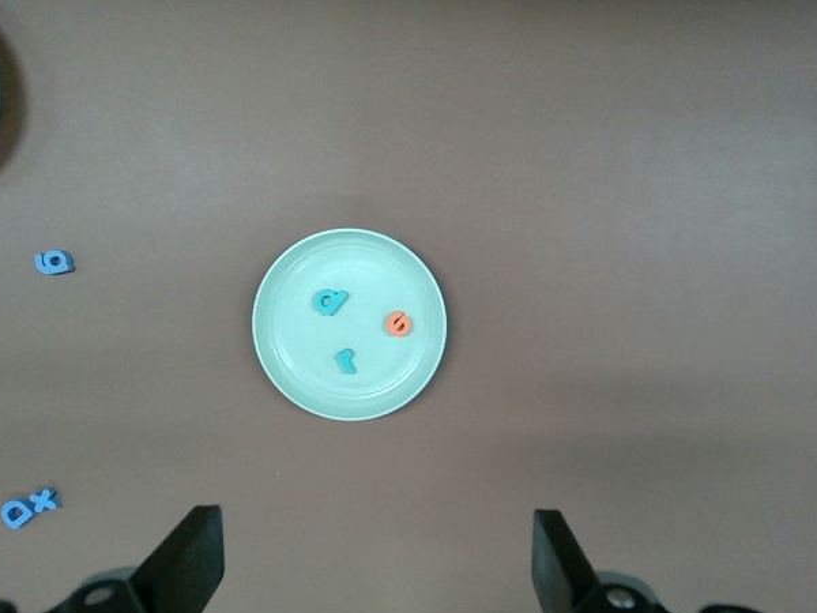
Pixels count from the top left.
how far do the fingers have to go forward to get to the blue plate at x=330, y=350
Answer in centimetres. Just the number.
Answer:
40.0
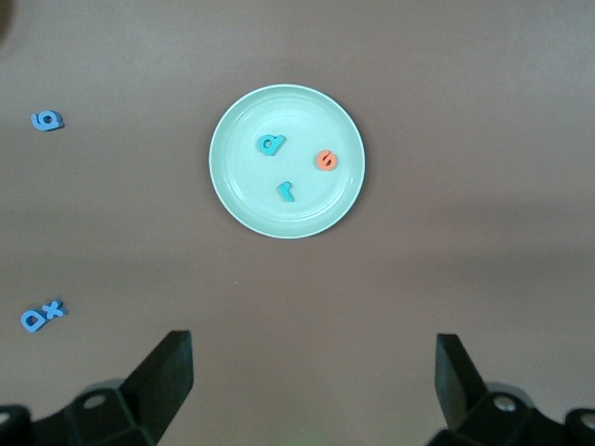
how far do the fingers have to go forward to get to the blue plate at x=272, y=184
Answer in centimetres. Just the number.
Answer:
39.5
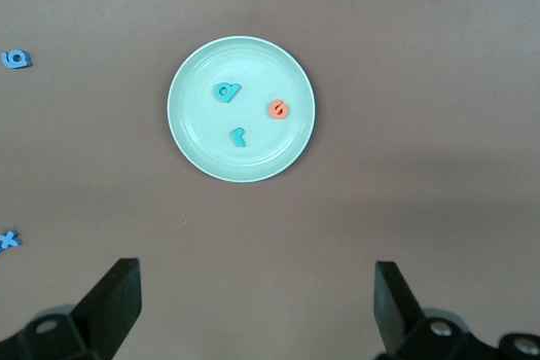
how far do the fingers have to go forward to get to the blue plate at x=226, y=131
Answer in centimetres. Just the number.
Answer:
39.9
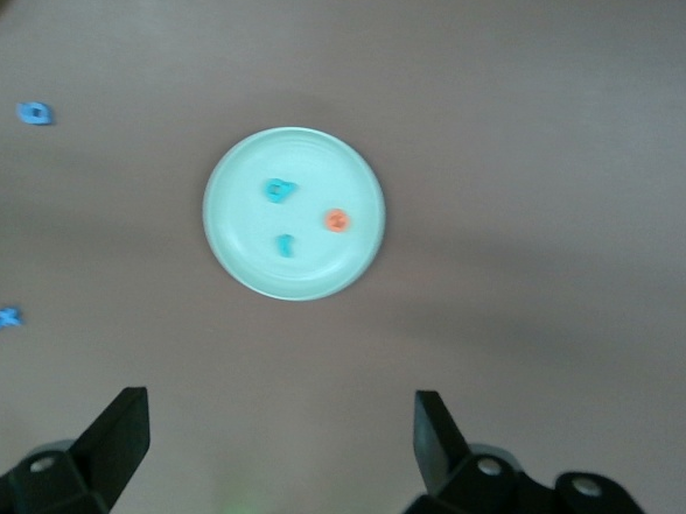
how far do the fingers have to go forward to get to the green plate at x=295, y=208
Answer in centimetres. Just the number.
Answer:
36.8
